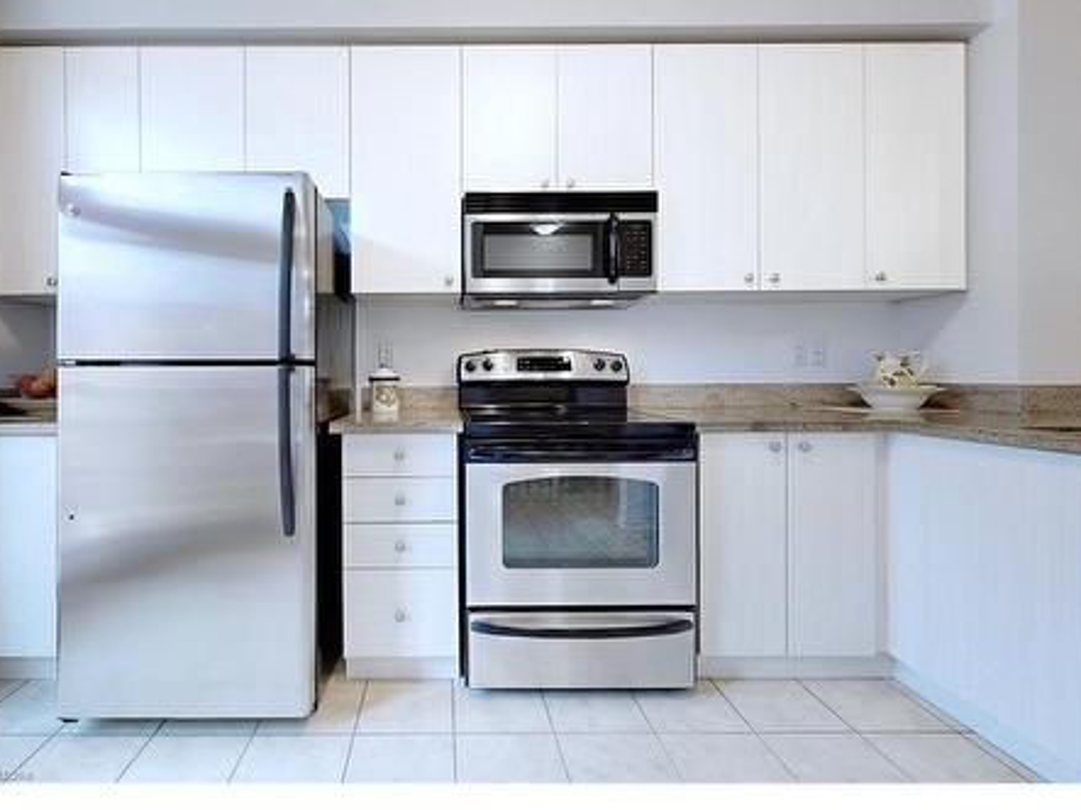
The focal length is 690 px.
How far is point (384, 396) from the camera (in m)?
2.648
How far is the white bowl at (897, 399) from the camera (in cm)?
256.6
